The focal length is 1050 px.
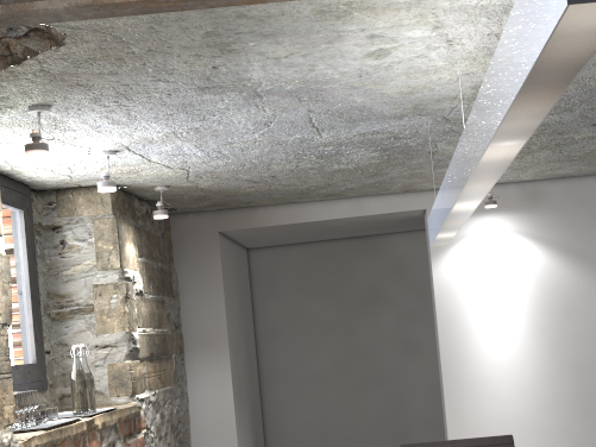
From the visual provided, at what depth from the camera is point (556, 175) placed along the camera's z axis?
20.7 feet

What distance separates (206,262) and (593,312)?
241 cm

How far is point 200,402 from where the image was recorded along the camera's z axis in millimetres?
6497

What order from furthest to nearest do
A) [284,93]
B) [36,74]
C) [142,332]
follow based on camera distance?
[142,332]
[284,93]
[36,74]

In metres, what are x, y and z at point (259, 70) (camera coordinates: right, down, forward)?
(-0.11, -0.47, 3.34)

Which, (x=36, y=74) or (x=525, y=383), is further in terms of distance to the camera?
(x=525, y=383)

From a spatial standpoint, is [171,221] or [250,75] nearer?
[250,75]

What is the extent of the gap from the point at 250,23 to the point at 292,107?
1.06 meters

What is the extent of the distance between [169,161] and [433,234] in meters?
1.43

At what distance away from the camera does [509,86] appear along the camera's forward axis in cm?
155

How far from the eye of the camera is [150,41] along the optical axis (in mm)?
2942

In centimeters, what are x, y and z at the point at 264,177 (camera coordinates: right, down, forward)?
(-17, -23, 548)

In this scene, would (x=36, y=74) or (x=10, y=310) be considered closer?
(x=36, y=74)

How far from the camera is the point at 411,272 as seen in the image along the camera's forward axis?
7.83m

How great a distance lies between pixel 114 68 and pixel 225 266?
3.62m

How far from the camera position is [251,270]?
793 centimetres

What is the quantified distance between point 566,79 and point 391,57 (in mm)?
1906

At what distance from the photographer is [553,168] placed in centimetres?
601

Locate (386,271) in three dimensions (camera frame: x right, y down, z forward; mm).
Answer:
(657, 359, 7847)

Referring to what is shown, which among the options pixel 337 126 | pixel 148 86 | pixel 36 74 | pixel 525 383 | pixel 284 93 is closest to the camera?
pixel 36 74

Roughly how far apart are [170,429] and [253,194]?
140 cm

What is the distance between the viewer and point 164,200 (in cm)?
604

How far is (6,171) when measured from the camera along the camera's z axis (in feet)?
15.5
